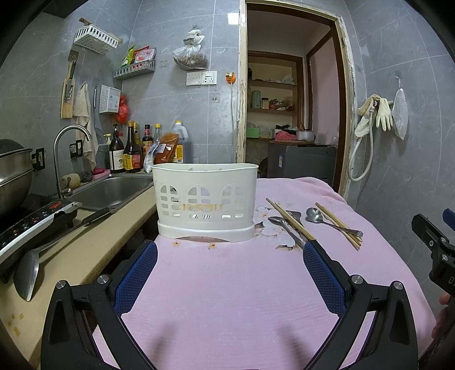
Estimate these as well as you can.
Q1. Give your best guess for how wide the white utensil holder located at (205, 199) is. Reply in plain English.
A1. The width across the white utensil holder located at (205, 199) works out to 17.6 centimeters.

Q2. Which has the larger depth value, the sink located at (111, 191) or the white utensil holder located at (205, 199)? Reply in plain English.
A2. In this photo, of the sink located at (111, 191) and the white utensil holder located at (205, 199), the more distant one is the sink.

Q3. What depth would a depth sensor at the camera report for the pink cloth located at (227, 299)? Reply in plain English.
A3. Relative to the camera, the pink cloth located at (227, 299) sits at a depth of 18.0 centimeters.

Q4. Compute the norm of the vector from the white utensil holder located at (205, 199) to the pink cloth located at (227, 299). Reply in plain English.
A4. From the white utensil holder located at (205, 199) to the pink cloth located at (227, 299) it is 15.5 centimeters.

